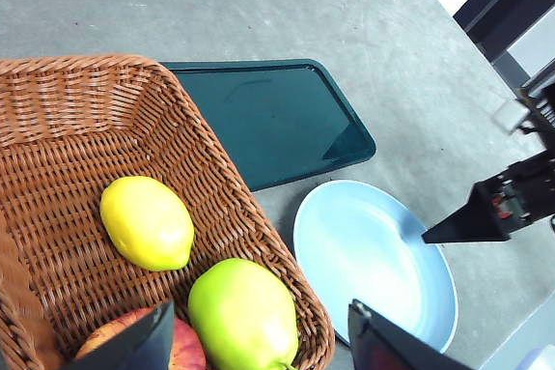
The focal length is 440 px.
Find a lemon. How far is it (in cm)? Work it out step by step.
Pixel: (147, 223)
Opposite edges: (125, 177), (171, 269)
Apparent span = sqrt((171 - 125)**2 + (269 - 177)**2) = 103 px
True span ~ 7.4 cm
Distance from the camera = focal length * true span / apparent span = 440 * 7.4 / 103 = 31.6 cm
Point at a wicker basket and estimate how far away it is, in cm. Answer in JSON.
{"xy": [63, 101], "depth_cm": 34.6}
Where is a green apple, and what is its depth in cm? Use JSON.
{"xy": [243, 320], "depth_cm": 27.3}
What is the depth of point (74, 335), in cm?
29.0
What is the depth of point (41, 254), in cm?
30.4
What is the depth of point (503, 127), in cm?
79.4
